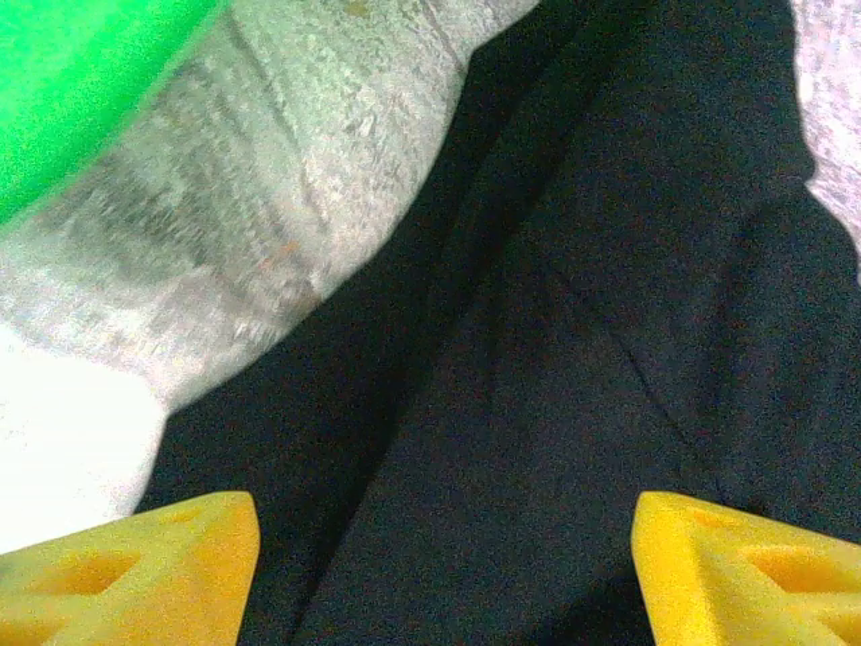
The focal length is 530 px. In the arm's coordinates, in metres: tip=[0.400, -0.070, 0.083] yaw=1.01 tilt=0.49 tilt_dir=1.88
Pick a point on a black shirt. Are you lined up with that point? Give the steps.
Black shirt: at (565, 338)
Going straight down, the gripper lands at: (379, 436)
Gap right in the image ≈ 0.054 m
Gap up in the image ≈ 0.025 m
Image right, in the arm's axes = (cos(yaw), sin(yaw)) = (cos(1.01), sin(1.01)) = (0.532, 0.847)
Image up, in the arm's axes = (-sin(yaw), cos(yaw)) = (-0.847, 0.532)
Move = gap right * image right + gap up * image up = 0.054 * (0.532, 0.847) + 0.025 * (-0.847, 0.532) = (0.008, 0.059) m
Target = tip + move = (0.400, -0.070) + (0.008, 0.059) = (0.408, -0.011) m
Length of the move = sqrt(0.008^2 + 0.059^2) = 0.060 m
Lined up (within 0.02 m)? 0.060 >= 0.02, so no
